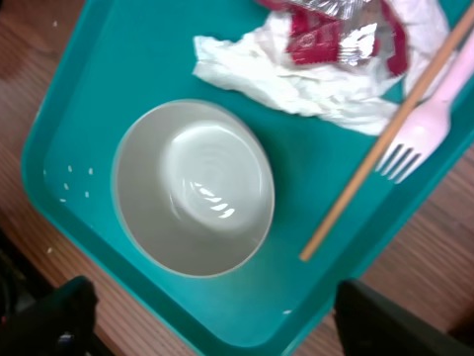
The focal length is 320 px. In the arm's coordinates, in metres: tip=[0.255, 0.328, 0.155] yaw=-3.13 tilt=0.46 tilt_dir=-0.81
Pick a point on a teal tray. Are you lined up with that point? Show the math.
Teal tray: pixel (249, 311)
Going straight down, the gripper lands at: (282, 204)
Offset right in the picture ≈ -0.024 m
Offset up in the picture ≈ -0.092 m
Picture right, in the arm's axes = (cos(yaw), sin(yaw)) = (cos(-3.13), sin(-3.13)) = (-1.000, -0.012)
Picture up, in the arm's axes = (-sin(yaw), cos(yaw)) = (0.012, -1.000)
Move = offset right * picture right + offset up * picture up = -0.024 * (-1.000, -0.012) + (-0.092) * (0.012, -1.000) = (0.023, 0.092) m
New position = tip + move = (0.255, 0.328) + (0.023, 0.092) = (0.278, 0.420) m
Length of the move = sqrt(0.023^2 + 0.092^2) = 0.095 m
Lined up (within 0.02 m)? 0.095 >= 0.02, so no
